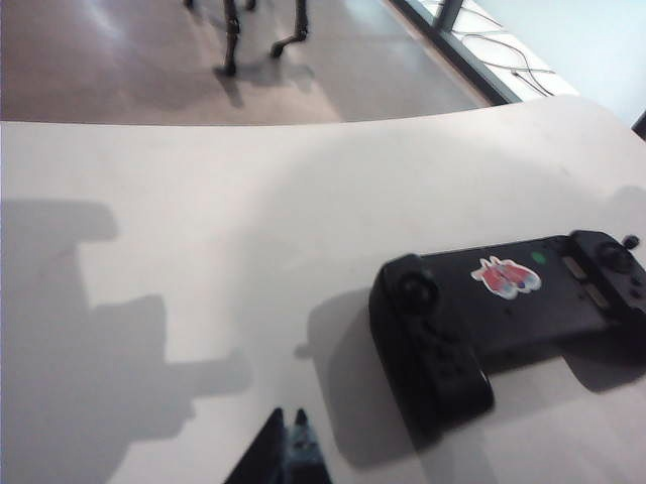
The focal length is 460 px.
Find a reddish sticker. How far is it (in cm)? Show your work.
Pixel: (506, 277)
Opposite edges: (481, 266), (530, 290)
Size in pixels = √((530 - 481)² + (290 - 266)²) = 55 px
True size ≈ 3.7 cm
Depth = focal length × true size / size in pixels = 460 × 3.7 / 55 = 30.9 cm
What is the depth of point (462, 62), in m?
2.05
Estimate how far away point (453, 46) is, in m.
2.11
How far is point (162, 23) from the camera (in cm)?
183.8
